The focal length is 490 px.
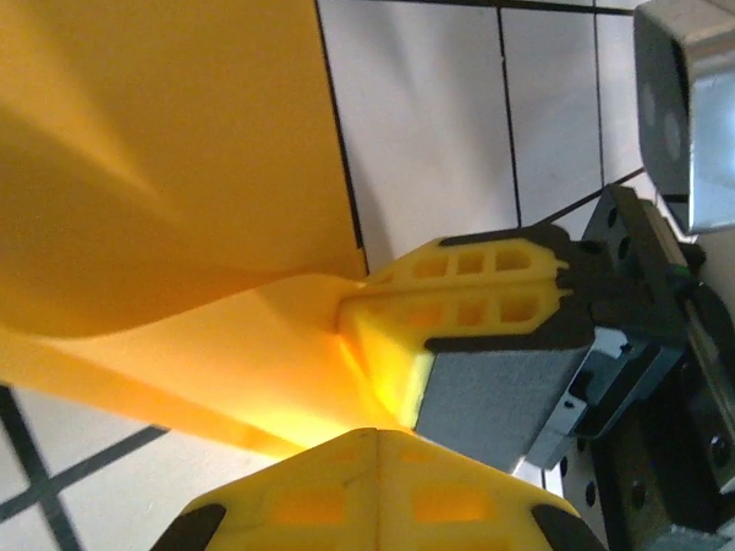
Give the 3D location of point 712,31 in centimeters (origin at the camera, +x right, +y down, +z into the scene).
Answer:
(5.8, -4.1, 8.1)

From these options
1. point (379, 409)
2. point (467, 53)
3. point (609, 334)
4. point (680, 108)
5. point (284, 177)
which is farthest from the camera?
point (467, 53)

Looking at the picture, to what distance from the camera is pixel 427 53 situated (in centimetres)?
17.2

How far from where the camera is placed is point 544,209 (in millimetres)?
242

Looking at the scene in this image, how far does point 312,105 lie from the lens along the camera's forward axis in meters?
0.139

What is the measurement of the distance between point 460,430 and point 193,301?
7.9cm

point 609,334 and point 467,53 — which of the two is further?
point 467,53

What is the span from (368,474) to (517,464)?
84mm

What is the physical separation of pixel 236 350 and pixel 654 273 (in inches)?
4.30

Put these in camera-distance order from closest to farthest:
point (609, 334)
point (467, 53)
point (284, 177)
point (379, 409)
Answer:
point (609, 334) < point (284, 177) < point (379, 409) < point (467, 53)

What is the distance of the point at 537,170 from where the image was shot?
234mm

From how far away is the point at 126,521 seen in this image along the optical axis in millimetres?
113

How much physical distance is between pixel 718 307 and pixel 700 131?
5.7cm

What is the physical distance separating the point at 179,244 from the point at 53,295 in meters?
0.029

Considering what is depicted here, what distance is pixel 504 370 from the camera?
0.116 m

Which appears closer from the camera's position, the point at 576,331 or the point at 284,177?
the point at 576,331

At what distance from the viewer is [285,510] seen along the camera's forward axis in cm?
7.2

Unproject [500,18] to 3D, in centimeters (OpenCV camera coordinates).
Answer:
(5.6, -10.8, 20.2)

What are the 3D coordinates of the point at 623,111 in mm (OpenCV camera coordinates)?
(161, -103, 303)

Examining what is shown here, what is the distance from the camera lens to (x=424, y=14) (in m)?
0.170

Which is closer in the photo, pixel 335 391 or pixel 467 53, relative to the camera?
pixel 335 391

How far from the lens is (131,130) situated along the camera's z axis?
10.7 cm

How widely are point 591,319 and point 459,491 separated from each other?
0.204ft
